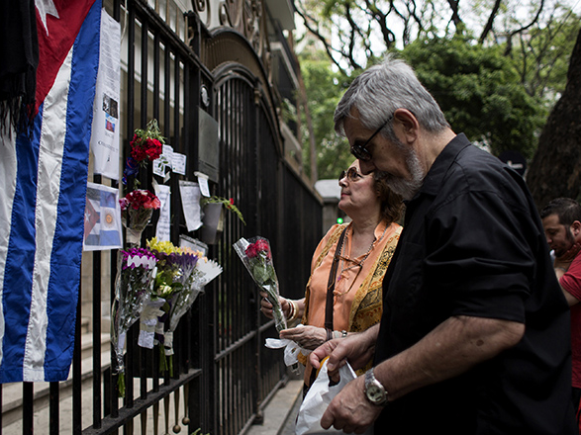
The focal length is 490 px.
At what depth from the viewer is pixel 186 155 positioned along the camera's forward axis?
3.42 meters

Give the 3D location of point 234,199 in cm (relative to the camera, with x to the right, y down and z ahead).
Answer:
(-51, -17, 447)

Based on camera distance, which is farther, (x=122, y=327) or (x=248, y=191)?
(x=248, y=191)

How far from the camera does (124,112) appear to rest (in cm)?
838

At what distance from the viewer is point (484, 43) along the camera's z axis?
58.0 feet

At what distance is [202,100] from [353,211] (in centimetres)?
152

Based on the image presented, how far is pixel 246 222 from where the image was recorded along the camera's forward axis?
4.73m

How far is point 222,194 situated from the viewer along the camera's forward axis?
423cm

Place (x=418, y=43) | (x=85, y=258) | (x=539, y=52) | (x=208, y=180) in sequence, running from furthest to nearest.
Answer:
(x=539, y=52) > (x=418, y=43) > (x=85, y=258) > (x=208, y=180)

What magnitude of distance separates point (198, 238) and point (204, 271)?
0.78 metres

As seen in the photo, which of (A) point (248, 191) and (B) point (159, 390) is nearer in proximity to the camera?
(B) point (159, 390)

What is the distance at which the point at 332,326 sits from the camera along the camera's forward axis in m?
2.75

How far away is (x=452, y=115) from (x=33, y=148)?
47.3ft

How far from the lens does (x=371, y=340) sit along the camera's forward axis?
7.28ft

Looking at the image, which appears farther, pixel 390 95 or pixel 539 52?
pixel 539 52

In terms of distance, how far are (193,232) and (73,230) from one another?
158cm

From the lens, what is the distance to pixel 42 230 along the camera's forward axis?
6.05 feet

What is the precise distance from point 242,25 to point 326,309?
10.7ft

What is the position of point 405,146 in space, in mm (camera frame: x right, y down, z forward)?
(411, -254, 1787)

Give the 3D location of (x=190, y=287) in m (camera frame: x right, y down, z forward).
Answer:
(-0.56, 0.39, 2.72)

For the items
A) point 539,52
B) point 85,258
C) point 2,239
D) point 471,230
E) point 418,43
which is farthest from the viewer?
point 539,52

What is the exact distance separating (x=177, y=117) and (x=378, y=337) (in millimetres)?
2034

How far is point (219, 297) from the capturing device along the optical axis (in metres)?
4.14
